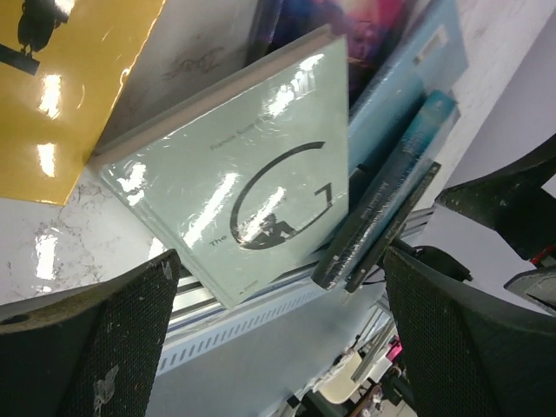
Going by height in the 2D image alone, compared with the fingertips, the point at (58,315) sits lower.
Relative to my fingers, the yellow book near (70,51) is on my left.
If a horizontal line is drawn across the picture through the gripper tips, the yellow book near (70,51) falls above it.
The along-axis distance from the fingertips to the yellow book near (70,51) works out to 5.4 centimeters.
